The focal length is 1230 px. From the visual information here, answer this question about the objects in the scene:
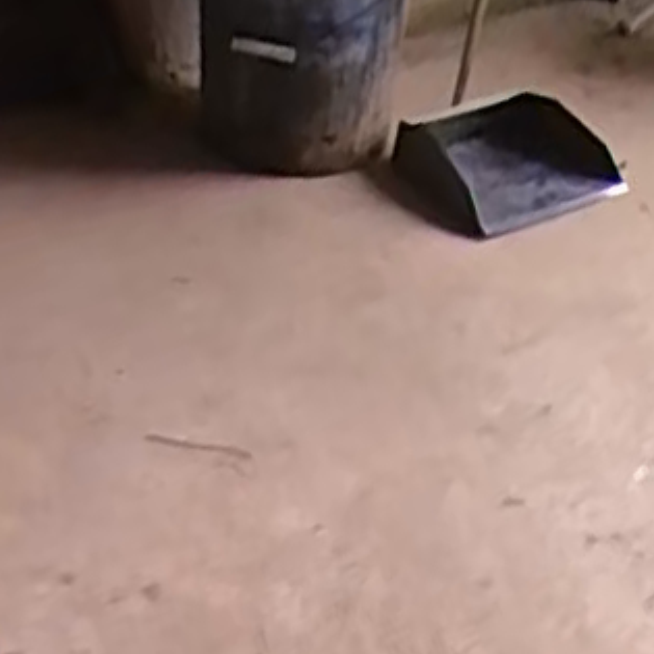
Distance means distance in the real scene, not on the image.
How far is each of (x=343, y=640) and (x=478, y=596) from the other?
13.8 cm

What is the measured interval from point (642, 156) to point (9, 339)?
108.6cm

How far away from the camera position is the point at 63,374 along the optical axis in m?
1.35

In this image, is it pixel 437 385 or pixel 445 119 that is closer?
pixel 437 385

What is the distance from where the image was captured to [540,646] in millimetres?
1064

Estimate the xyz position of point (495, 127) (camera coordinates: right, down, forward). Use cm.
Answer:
(26.3, -31.1, 193.9)

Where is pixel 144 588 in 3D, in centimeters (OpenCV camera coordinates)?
(-16.3, 23.3, 108.5)

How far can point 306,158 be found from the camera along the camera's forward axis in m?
1.79

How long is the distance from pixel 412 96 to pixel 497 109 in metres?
0.14

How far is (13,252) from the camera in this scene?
5.054 ft

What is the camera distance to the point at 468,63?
2121 millimetres

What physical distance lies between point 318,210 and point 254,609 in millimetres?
722

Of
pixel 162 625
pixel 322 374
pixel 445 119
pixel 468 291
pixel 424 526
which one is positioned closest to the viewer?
pixel 162 625

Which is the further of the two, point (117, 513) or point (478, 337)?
point (478, 337)

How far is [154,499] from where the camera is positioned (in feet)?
3.86

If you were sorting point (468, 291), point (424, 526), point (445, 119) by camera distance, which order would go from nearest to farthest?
point (424, 526), point (468, 291), point (445, 119)

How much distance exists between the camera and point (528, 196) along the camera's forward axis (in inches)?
72.09

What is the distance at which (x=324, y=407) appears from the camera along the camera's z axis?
1.33 metres

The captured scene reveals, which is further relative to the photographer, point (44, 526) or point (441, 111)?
point (441, 111)

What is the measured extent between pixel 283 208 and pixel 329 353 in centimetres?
32.5

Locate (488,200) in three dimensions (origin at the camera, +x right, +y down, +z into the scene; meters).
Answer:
(0.238, -0.186, 1.818)

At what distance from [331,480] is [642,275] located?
0.63m

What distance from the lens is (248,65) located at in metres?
1.78
